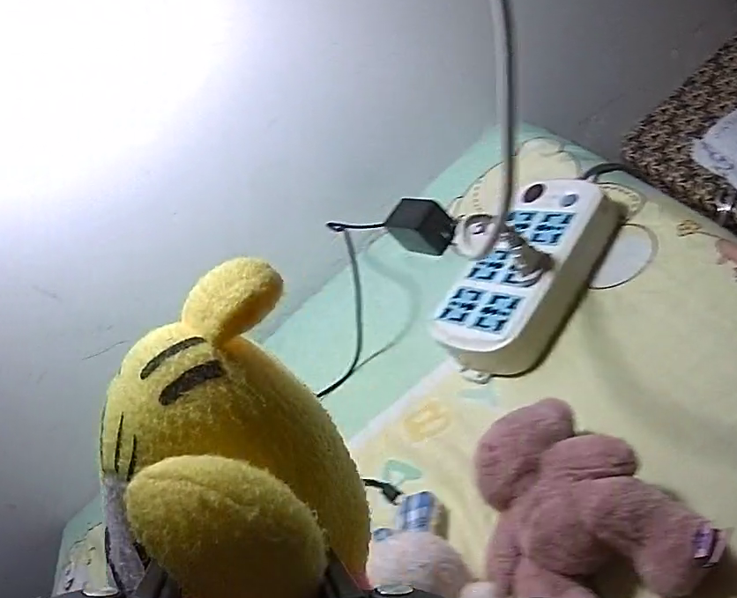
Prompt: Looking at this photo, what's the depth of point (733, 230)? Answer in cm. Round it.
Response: 60cm.

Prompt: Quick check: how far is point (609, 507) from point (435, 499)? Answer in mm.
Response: 147mm.

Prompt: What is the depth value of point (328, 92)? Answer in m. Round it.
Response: 0.67m.

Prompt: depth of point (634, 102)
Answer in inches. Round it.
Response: 30in.

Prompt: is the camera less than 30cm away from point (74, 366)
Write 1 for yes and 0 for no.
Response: 0

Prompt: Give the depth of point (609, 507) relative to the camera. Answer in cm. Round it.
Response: 29cm.

